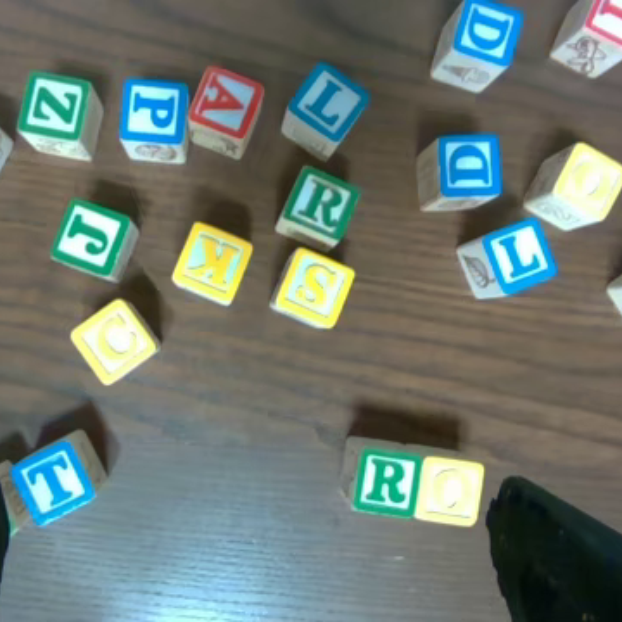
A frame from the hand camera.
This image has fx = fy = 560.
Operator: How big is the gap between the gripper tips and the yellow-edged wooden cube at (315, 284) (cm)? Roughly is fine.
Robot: about 18 centimetres
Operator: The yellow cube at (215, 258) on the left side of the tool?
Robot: yes
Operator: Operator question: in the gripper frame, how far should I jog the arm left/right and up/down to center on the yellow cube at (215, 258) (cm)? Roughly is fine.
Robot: left: 1 centimetre and down: 2 centimetres
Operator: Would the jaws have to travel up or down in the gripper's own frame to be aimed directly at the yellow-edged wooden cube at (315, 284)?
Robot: down
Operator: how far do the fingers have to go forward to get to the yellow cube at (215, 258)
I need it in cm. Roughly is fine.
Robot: about 17 centimetres
